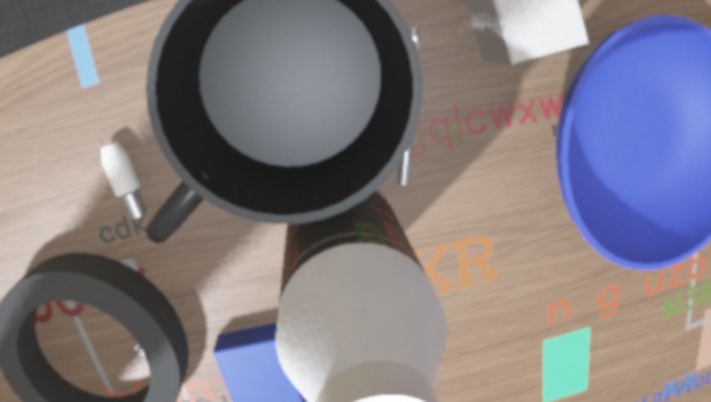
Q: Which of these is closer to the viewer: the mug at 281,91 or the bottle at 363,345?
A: the bottle
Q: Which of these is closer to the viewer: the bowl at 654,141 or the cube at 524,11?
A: the cube
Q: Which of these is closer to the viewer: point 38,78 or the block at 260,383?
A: point 38,78
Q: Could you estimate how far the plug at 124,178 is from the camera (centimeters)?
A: Approximately 21.8 centimeters.
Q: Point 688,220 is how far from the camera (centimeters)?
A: About 24.1 centimeters.
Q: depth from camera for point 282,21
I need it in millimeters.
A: 214 millimeters from the camera.
